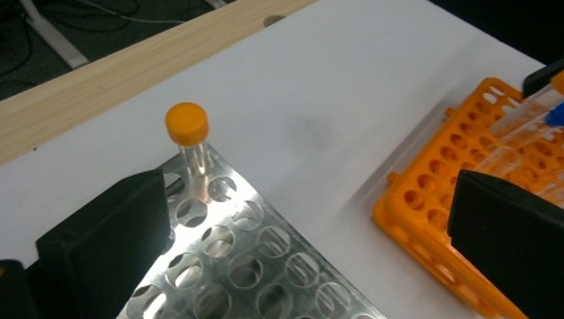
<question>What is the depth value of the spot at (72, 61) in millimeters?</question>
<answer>1155 millimetres.</answer>
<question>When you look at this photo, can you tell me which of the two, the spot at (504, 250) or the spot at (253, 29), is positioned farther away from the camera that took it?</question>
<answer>The spot at (253, 29).</answer>
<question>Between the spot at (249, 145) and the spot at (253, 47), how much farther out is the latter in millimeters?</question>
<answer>79 millimetres.</answer>
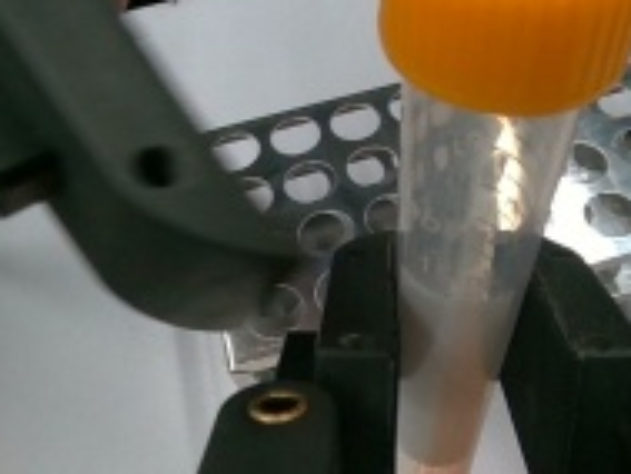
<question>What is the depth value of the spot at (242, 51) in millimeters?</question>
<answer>412 millimetres.</answer>
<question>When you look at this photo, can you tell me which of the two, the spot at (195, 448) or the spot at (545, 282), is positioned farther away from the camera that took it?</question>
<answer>The spot at (195, 448).</answer>
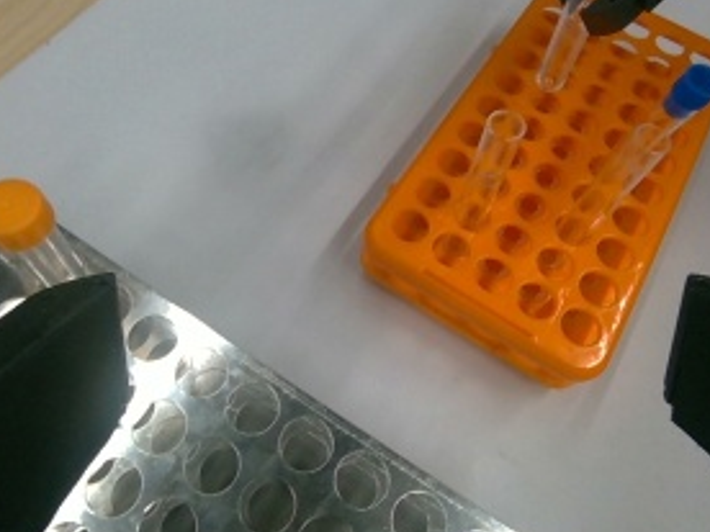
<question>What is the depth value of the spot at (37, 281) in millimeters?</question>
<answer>206 millimetres.</answer>
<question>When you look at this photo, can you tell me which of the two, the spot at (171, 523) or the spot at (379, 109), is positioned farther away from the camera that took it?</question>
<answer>The spot at (379, 109).</answer>
